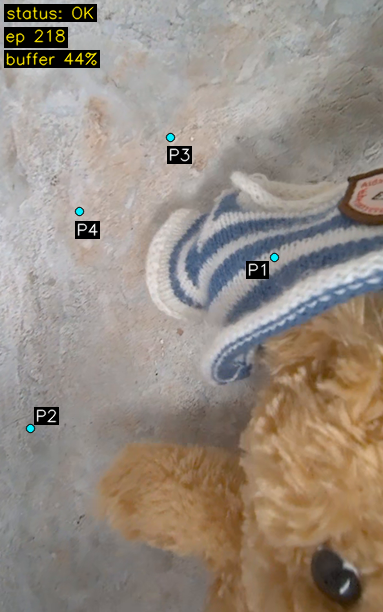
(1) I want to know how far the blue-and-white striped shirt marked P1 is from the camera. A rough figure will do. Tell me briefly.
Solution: Estimated at 4 inches.
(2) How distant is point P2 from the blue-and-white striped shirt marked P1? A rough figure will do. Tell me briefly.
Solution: ~9 inches
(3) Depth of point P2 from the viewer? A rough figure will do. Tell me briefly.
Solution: 12 inches from the camera.
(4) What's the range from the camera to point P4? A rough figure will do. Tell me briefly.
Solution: Maybe 9 inches.
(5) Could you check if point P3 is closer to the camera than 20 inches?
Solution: Yep
